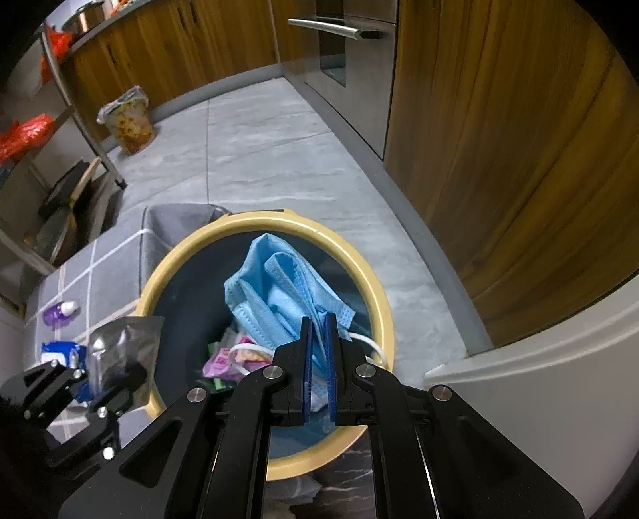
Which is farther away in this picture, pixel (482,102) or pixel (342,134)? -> Pixel (342,134)
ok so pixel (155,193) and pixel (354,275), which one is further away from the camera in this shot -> Pixel (155,193)
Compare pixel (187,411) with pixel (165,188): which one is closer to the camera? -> Pixel (187,411)
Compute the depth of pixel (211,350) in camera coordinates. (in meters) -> 0.321 m
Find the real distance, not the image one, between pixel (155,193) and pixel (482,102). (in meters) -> 0.920 m
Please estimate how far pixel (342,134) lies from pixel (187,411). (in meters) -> 0.779 m
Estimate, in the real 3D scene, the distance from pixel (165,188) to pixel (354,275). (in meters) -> 0.788 m
